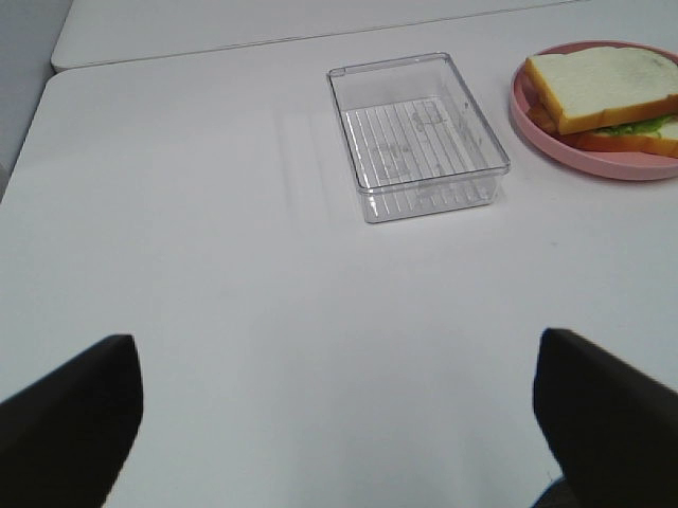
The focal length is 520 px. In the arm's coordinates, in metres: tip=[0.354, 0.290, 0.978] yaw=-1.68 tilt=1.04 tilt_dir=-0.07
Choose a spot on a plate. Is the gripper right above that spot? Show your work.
Plate: at (610, 164)
Where the gripper would land: below the picture
Offset right in the picture ≈ 0.238 m
Offset up in the picture ≈ 0.294 m
Picture right, in the arm's axes = (cos(yaw), sin(yaw)) = (cos(-1.68), sin(-1.68)) = (-0.109, -0.994)
Picture up, in the arm's axes = (-sin(yaw), cos(yaw)) = (0.994, -0.109)
Move = offset right × picture right + offset up × picture up = 0.238 × (-0.109, -0.994) + 0.294 × (0.994, -0.109) = (0.266, -0.269) m
Goal = tip + move = (0.354, 0.290) + (0.266, -0.269) = (0.620, 0.021) m
Length of the move = √(0.266² + (-0.269)²) = 0.378 m
Lined up (within 0.02 m)? 0.378 ≥ 0.02, so no
